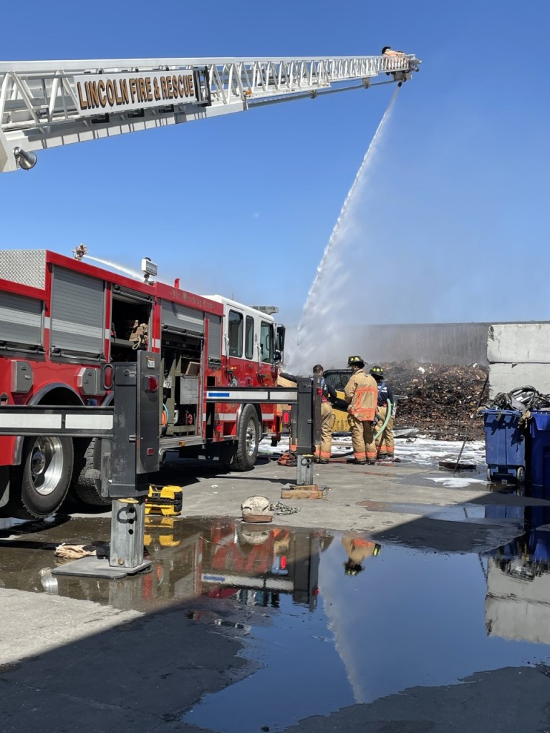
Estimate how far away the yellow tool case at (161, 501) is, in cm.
678.5
